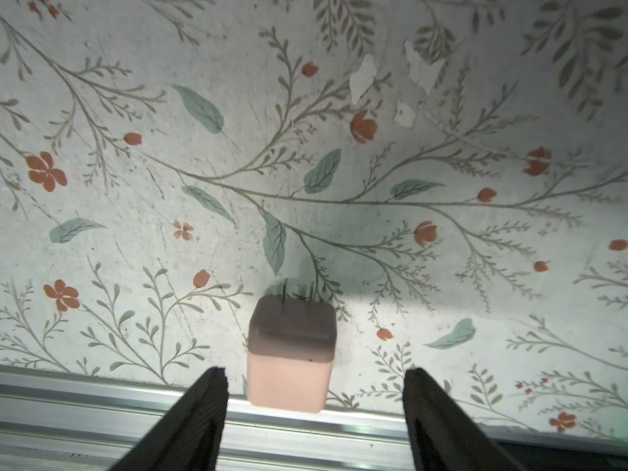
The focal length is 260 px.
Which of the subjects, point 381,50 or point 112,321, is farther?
point 112,321

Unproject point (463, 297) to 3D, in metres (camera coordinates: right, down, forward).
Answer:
(0.080, 0.031, 0.140)

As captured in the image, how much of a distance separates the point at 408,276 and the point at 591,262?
0.092 m

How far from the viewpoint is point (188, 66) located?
11.6 cm

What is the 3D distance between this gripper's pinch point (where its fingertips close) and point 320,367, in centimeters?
2.8

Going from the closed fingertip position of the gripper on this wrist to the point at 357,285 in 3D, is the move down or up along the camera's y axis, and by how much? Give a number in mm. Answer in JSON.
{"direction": "up", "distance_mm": 25}

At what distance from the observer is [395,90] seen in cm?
11.4

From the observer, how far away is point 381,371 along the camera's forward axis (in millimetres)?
155

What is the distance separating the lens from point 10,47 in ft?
0.383

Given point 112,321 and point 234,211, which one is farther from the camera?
point 112,321

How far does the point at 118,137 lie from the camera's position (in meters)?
0.125

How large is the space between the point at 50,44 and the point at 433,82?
6.59 inches

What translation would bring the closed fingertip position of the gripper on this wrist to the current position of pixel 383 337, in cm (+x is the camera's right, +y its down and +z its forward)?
(3.6, 0.4, 5.3)

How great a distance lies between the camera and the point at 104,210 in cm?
13.5

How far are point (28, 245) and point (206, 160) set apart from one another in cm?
10.8

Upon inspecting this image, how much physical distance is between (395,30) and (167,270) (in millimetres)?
153

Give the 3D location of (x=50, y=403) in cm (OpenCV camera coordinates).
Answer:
(-16.7, 9.9, 17.2)

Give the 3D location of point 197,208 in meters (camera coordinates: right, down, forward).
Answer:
(-0.058, -0.013, 0.133)

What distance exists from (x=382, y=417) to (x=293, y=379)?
0.256 ft

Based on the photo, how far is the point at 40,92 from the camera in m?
0.121

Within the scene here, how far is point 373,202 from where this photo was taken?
128 millimetres

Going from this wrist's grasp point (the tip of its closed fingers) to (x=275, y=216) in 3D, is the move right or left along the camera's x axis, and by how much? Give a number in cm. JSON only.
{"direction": "left", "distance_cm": 2.2}

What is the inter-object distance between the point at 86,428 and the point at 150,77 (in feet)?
0.679

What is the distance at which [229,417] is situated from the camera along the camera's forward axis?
0.169 metres
